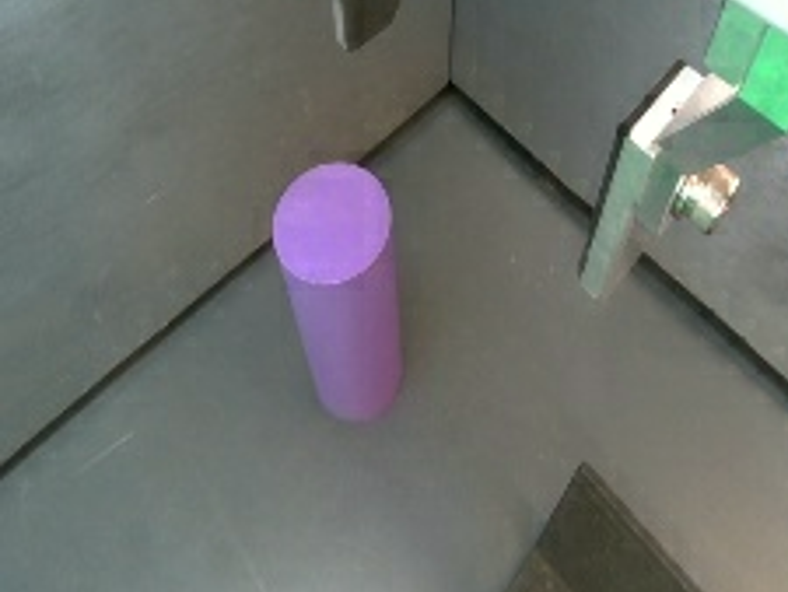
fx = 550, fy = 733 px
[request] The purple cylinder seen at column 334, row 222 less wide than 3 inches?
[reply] Yes
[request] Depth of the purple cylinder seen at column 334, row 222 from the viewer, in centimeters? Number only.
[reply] 23.0
